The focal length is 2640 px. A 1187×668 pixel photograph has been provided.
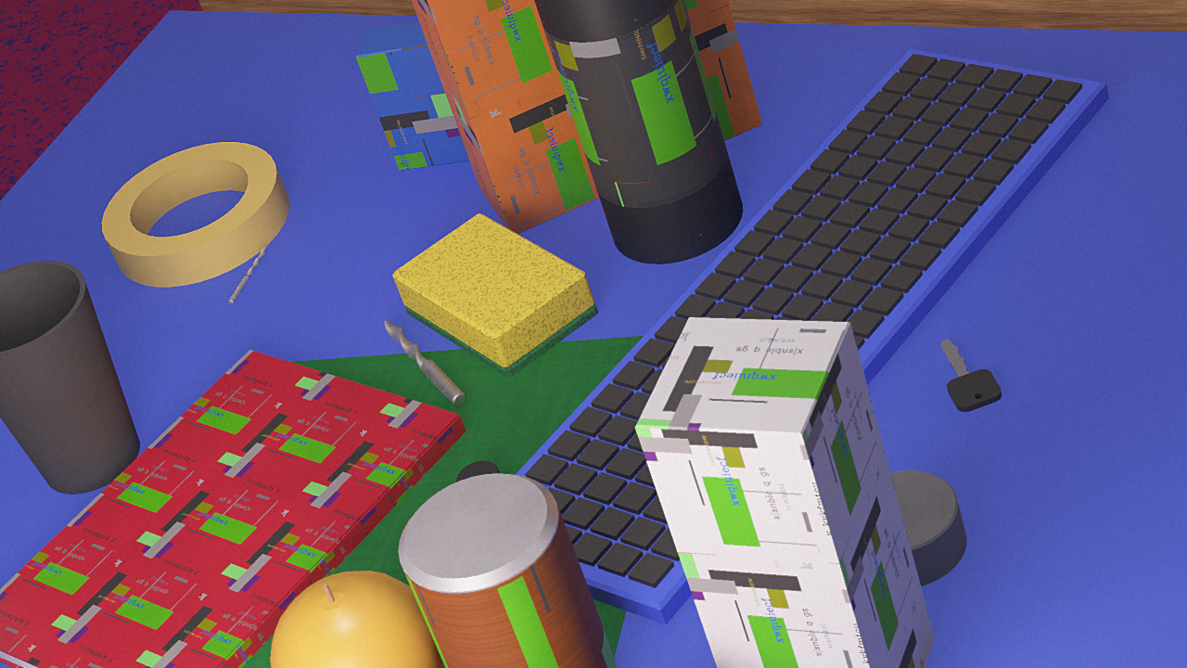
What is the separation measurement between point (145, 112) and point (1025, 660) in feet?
2.663

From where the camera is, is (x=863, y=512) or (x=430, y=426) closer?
(x=863, y=512)

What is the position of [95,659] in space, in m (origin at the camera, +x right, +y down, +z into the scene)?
(-0.249, 0.162, 1.319)

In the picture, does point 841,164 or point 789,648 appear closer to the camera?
point 789,648

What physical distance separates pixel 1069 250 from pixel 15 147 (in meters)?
2.411

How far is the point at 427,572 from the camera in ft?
3.779

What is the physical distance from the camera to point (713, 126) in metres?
1.440

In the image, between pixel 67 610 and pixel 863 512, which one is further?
pixel 67 610

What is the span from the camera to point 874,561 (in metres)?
1.117

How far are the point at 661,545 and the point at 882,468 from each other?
175 millimetres

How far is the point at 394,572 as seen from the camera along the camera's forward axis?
1.327m

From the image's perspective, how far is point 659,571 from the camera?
1.251 meters

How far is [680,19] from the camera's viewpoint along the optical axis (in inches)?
54.94

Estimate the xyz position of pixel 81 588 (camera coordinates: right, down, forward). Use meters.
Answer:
(-0.265, 0.132, 1.364)

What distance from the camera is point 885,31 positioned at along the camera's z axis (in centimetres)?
158.9

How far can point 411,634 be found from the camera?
3.952 ft

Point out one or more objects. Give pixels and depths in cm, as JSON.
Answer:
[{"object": "sponge", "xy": [495, 294], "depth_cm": 143.5}, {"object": "box", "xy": [784, 498], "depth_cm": 106.3}]

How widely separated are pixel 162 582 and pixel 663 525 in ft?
0.877
